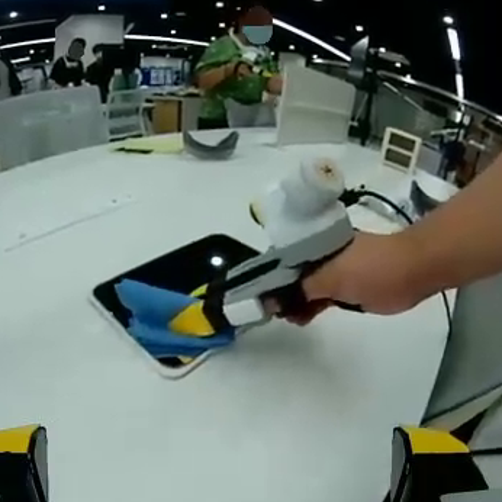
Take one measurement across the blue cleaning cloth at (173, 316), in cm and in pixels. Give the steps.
Actual span ≈ 6.4 cm
Endpoints: (162, 357), (180, 293)
Span in the image = √((180 - 162)² + (357 - 293)²) = 66 px
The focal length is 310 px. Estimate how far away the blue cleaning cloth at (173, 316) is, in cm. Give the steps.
Distance = focal length × actual span / span in the image = 310 × 6.4 / 66 = 30.1 cm
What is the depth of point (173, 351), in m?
0.293
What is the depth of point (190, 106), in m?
4.001
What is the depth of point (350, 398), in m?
0.266
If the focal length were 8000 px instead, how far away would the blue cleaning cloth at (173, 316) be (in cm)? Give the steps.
Distance = focal length × actual span / span in the image = 8000 × 6.4 / 66 = 775.8 cm
